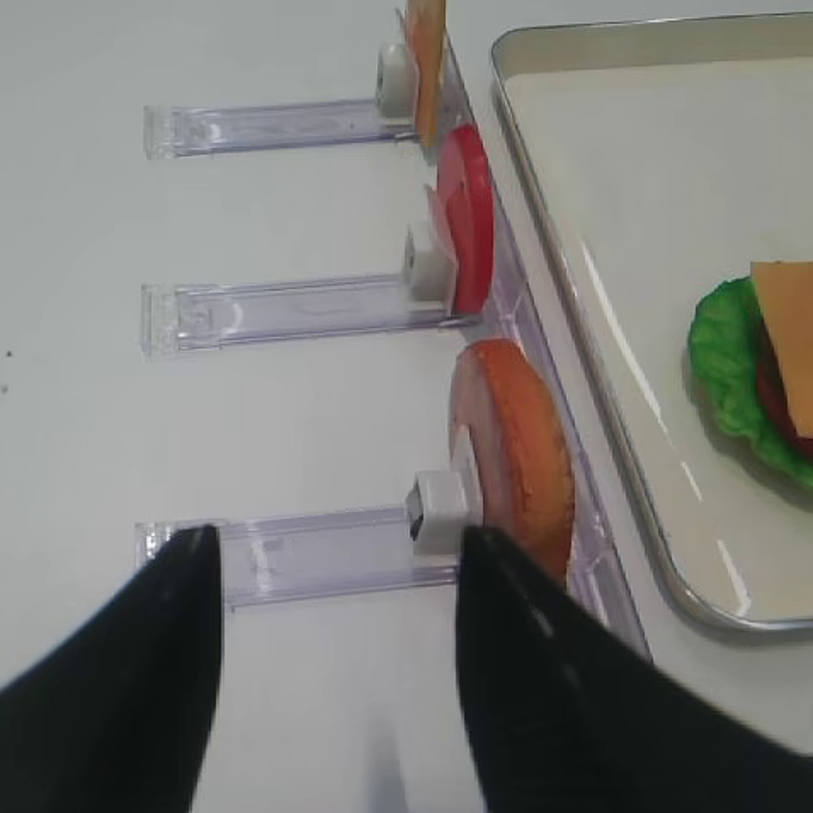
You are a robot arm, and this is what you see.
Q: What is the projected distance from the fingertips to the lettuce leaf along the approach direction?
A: 24.3 centimetres.
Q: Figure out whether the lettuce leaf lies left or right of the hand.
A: Right.
